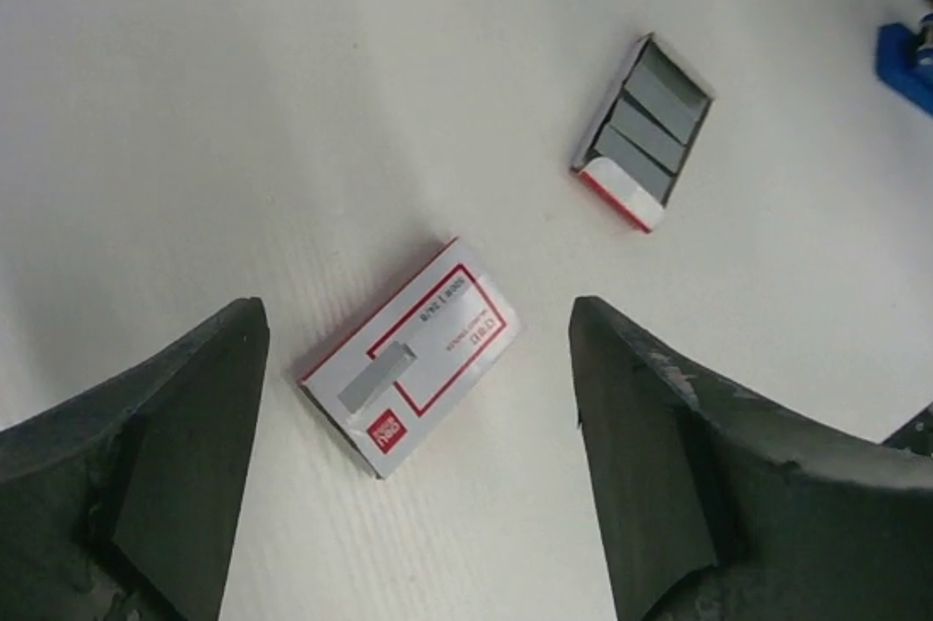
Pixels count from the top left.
[request] Give me the width of the red-and-white box at (x=387, y=384), please.
(A) 6.3 centimetres (B) 3.8 centimetres
[reply] (B) 3.8 centimetres
[request] How far back from the lens is the red-and-white box at (x=387, y=384)?
(A) 21.8 centimetres (B) 5.3 centimetres (C) 2.6 centimetres (D) 10.7 centimetres
[reply] (A) 21.8 centimetres
[request] Report the longest visible dimension of the red-and-white box at (x=387, y=384).
(A) 21.5 centimetres (B) 14.6 centimetres (C) 6.7 centimetres (D) 9.9 centimetres
[reply] (C) 6.7 centimetres
